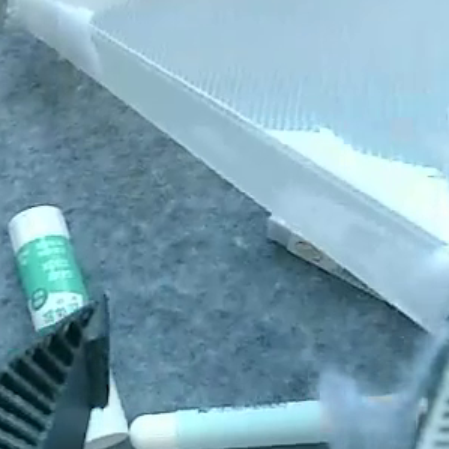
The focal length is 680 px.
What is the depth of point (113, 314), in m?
0.23
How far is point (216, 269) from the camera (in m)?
0.23
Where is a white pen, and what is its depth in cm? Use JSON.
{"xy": [293, 422], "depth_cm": 19.5}
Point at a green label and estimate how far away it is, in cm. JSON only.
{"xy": [53, 283], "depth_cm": 21.9}
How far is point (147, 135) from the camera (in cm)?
25.9
